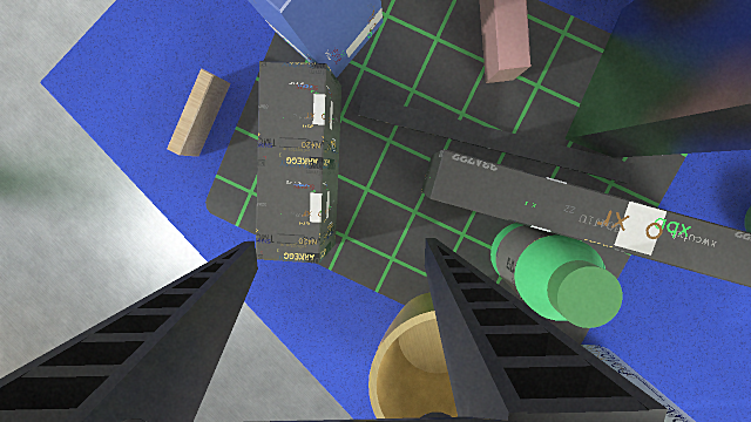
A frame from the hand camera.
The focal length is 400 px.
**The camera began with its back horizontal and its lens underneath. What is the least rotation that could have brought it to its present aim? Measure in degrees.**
7

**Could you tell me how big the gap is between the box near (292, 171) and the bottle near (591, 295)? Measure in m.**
0.11

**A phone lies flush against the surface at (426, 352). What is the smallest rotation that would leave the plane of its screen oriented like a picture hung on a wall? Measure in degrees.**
90

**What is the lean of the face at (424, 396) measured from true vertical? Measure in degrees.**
11

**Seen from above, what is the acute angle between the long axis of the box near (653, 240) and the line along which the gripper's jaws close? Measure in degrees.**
16

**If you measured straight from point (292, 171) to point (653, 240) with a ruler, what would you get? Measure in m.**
0.19

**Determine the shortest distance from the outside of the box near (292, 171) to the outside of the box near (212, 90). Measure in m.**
0.04

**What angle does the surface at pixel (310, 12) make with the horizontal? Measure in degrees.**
90

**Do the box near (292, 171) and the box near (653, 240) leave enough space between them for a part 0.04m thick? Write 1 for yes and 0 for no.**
1

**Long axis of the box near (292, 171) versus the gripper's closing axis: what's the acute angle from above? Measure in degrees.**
86

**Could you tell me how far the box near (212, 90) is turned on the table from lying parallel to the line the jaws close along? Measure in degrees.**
63

